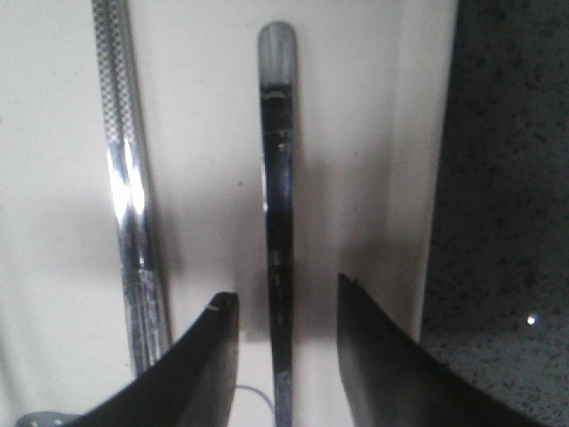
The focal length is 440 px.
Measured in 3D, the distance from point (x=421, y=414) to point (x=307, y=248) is 66 mm.
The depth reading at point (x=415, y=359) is 79 mm.
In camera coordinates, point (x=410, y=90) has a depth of 111 mm.
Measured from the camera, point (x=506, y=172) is 118 mm away.
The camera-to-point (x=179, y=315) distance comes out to 134 mm.
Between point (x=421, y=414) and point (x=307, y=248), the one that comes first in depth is point (x=421, y=414).
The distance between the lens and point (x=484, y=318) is 131 mm.
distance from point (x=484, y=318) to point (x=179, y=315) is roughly 92 mm
